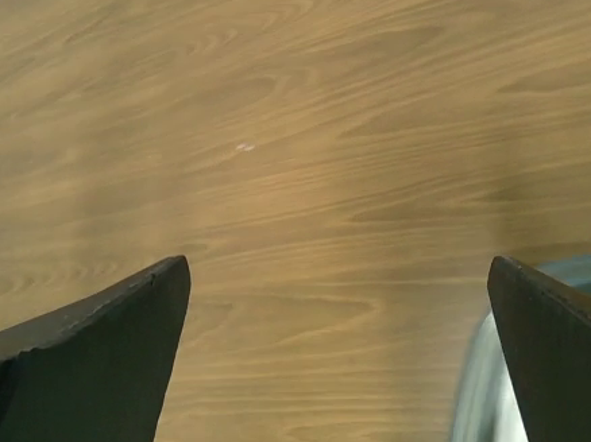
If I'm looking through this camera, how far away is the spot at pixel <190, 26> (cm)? 56 centimeters from the camera.
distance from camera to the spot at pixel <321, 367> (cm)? Roughly 45 centimeters from the viewpoint.
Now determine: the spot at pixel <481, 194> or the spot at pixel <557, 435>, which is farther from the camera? It's the spot at pixel <481, 194>.
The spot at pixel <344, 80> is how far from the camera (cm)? That's 46 centimeters.
